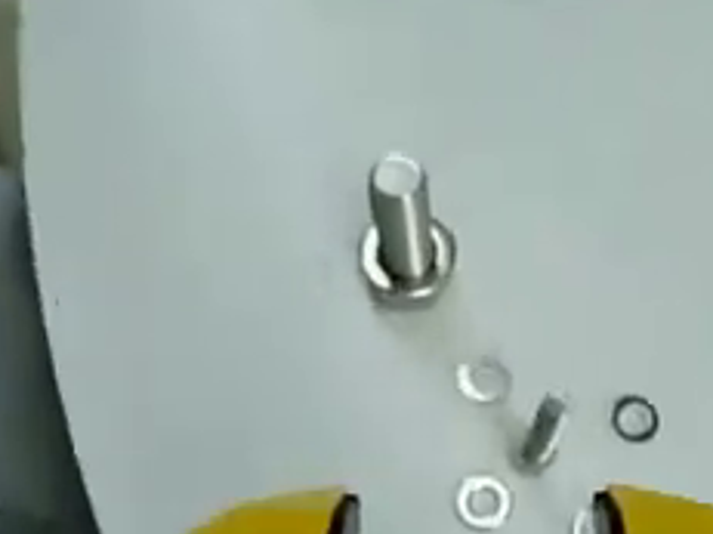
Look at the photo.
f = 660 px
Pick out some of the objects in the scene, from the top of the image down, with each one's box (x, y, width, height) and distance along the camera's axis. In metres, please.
- large silver bolt: [361, 154, 96, 152]; 0.226 m
- small metal washer: [457, 358, 55, 46]; 0.234 m
- small metal washer: [611, 395, 50, 49]; 0.226 m
- large silver bolt: [515, 395, 53, 77]; 0.190 m
- small metal washer: [454, 475, 58, 56]; 0.209 m

